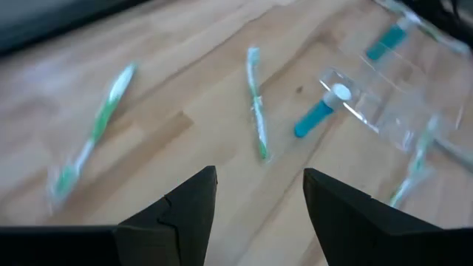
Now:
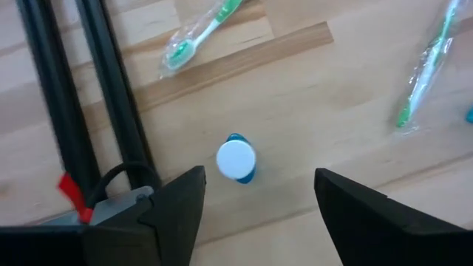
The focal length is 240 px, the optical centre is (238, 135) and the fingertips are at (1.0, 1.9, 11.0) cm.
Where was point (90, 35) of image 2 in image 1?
out of view
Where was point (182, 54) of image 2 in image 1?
[67, 179]
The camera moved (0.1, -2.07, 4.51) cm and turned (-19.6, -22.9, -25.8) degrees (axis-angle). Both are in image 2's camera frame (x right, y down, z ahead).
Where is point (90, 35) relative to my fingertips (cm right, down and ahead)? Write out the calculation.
Same point in image 1: out of view, so can't triangulate
Depth ≈ 22.0 cm
Right of the camera ≈ -13.7 cm
Down from the camera ≈ -9.3 cm
Offset = (right, down, depth) - fingertips = (-13.7, -9.3, 22.0) - (1.0, 1.9, 11.0) = (-14.7, -11.2, 11.0) cm
Between the fingers? no
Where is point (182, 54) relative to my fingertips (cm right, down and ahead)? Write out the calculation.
Same point in image 1: (67, 179)
Lens distortion: small, but there's too little parallax to triangulate reliably
Depth ≈ 22.1 cm
Right of the camera = (x - centre x) · depth / focal length = (182 - 238) · 22.1 / 240 = -5.2 cm
Down from the camera = (y - centre y) · depth / focal length = (54 - 135) · 22.1 / 240 = -7.5 cm
Offset = (right, down, depth) - fingertips = (-5.2, -7.5, 22.1) - (1.0, 1.9, 11.0) = (-6.2, -9.4, 11.1) cm
Between the fingers? no
